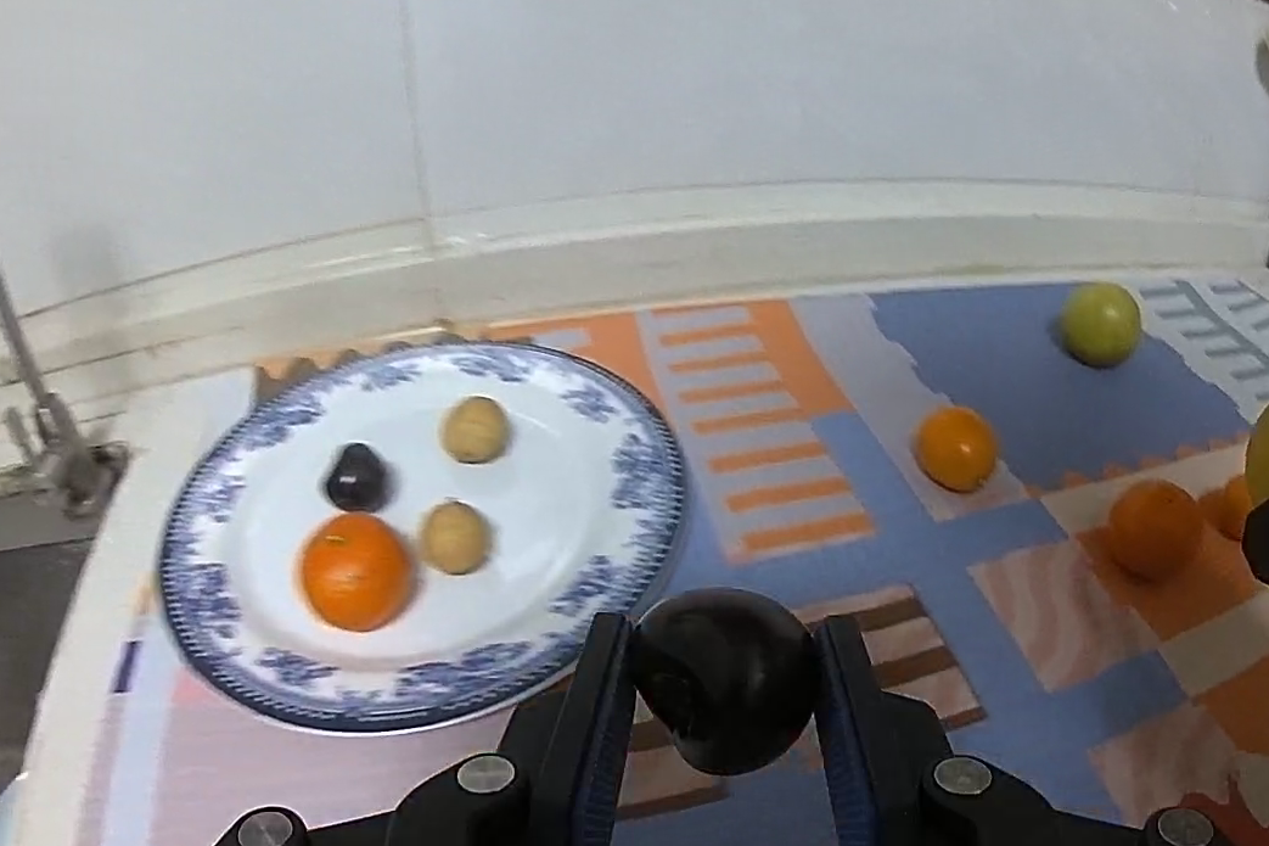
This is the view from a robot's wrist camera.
The distance between the lens and the blue-and-white plate is 270 millimetres.
A gripper closing on the dark plum needs an opening of about 25 millimetres.
The small dark fruit at column 358, row 475 and the blue-and-white plate at column 611, row 521 are 102 millimetres apart.
